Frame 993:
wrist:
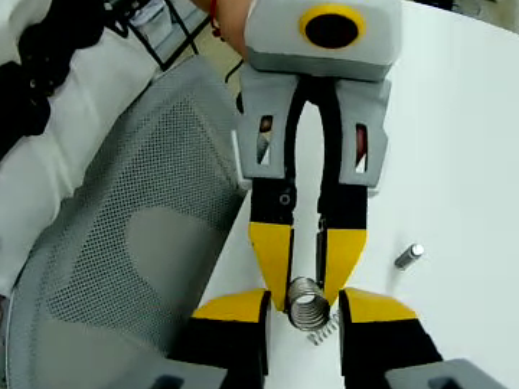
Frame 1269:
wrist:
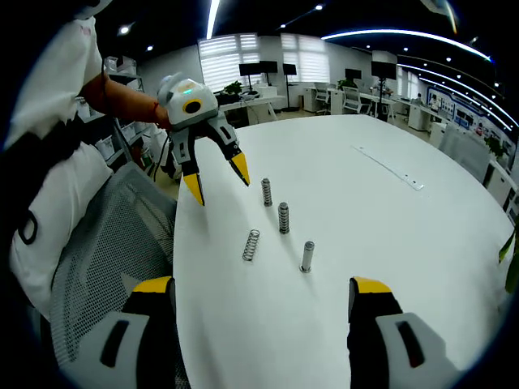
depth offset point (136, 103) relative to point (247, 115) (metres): -2.460
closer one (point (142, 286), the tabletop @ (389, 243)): point (142, 286)
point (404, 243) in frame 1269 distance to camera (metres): 0.219
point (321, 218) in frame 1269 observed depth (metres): 0.298
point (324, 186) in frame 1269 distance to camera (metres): 0.370
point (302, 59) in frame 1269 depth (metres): 3.651
